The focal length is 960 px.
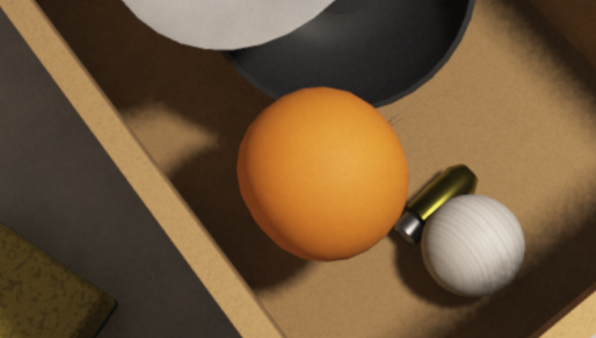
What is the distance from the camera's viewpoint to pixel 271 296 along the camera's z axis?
546 mm

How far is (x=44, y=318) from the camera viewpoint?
521 millimetres

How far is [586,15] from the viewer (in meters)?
0.53

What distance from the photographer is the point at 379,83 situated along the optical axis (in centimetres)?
49.4

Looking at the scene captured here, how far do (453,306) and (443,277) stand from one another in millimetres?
44

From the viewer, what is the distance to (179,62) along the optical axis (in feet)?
1.94

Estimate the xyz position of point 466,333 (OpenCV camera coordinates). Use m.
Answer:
(0.093, 0.091, 0.532)

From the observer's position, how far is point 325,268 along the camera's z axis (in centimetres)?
54.8

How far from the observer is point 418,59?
19.22 inches

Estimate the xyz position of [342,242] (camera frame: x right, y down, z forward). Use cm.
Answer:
(2.0, 3.3, 43.0)

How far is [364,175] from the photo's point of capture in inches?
16.50

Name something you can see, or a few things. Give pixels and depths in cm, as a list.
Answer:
- sponge [8, 301]: 52.5 cm
- plug [433, 199]: 53.2 cm
- ball [472, 245]: 48.6 cm
